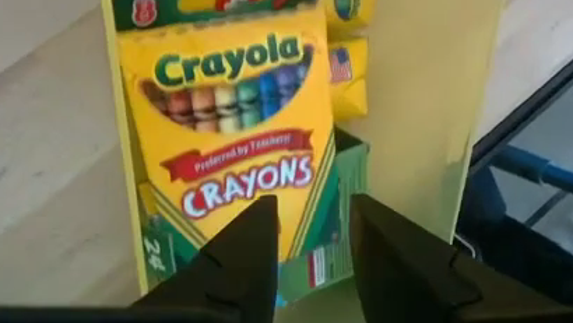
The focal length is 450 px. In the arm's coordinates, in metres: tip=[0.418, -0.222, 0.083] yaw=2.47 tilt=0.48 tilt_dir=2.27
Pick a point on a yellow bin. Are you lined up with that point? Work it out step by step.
Yellow bin: pixel (480, 58)
Where the gripper would land: (227, 122)
Error right in the picture ≈ 0.087 m
Error up in the picture ≈ 0.018 m
Picture right, in the arm's axes = (cos(yaw), sin(yaw)) = (cos(2.47), sin(2.47)) = (-0.783, 0.622)
Picture up, in the arm's axes = (-sin(yaw), cos(yaw)) = (-0.622, -0.783)
Move = error right × picture right + error up × picture up = 0.087 × (-0.783, 0.622) + 0.018 × (-0.622, -0.783) = (-0.079, 0.040) m
Goal = tip + move = (0.418, -0.222) + (-0.079, 0.040) = (0.339, -0.182) m
Distance to move = √((-0.079)² + 0.040²) = 0.089 m
Lined up (within 0.02 m)? 0.089 ≥ 0.02, so no
